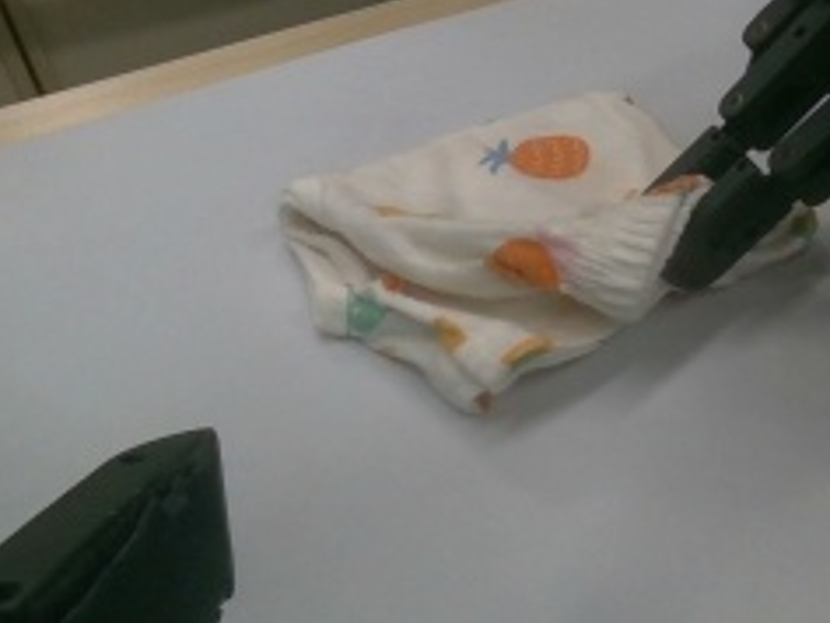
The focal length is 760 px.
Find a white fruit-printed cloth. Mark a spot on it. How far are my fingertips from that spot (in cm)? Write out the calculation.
Where the fingertips would meet: pixel (552, 463), depth ≈ 11.4 cm
White fruit-printed cloth: pixel (485, 246), depth ≈ 22.3 cm
Ahead = object depth − fingertip depth = 22.3 − 11.4 = 10.9 cm
Right of the fingertips ≈ -1.0 cm
Down from the fingertips ≈ -5.6 cm
Straight-line distance = √(ahead² + right² + down²) = √(10.9² + (-1.0)² + (-5.6)²) = 12.3 cm
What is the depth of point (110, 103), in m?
0.408
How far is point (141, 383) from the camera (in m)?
0.229
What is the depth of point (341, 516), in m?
0.194
